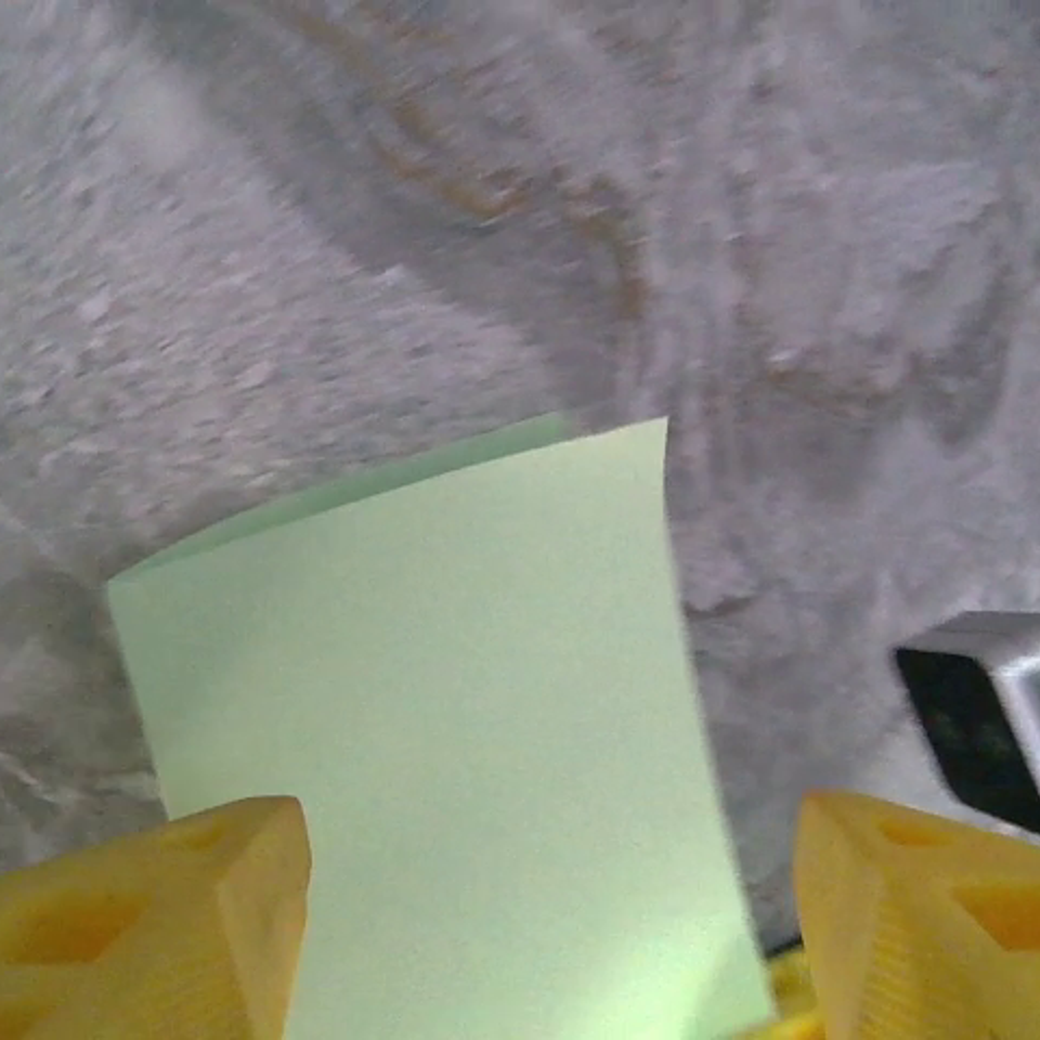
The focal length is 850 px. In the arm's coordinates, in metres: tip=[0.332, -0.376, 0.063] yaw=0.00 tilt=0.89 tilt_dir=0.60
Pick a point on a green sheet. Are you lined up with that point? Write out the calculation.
Green sheet: at (430, 648)
Going straight down, the gripper lands at: (312, 757)
Gap right in the image ≈ 0.019 m
Gap up in the image ≈ 0.015 m
Image right, in the arm's axes = (cos(yaw), sin(yaw)) = (cos(0.00), sin(0.00)) = (1.000, 0.000)
Image up, in the arm's axes = (-sin(yaw), cos(yaw)) = (0.000, 1.000)
Move = gap right · image right + gap up · image up = 0.019 · (1.000, 0.000) + 0.015 · (0.000, 1.000) = (0.019, 0.015) m
Goal = tip + move = (0.332, -0.376) + (0.019, 0.015) = (0.351, -0.361) m
Distance to move = √(0.019² + 0.015²) = 0.024 m
Lined up (within 0.02 m)? 0.024 ≥ 0.02, so no
